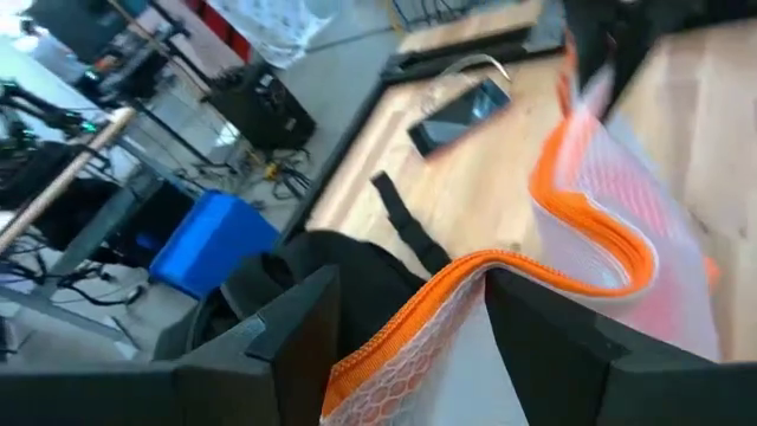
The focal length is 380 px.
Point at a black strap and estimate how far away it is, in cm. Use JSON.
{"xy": [427, 249], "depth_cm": 45.9}
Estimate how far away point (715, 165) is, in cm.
35.6
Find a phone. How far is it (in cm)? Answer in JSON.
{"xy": [442, 128], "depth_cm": 57.2}
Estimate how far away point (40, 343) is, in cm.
303.4
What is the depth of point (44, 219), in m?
2.286
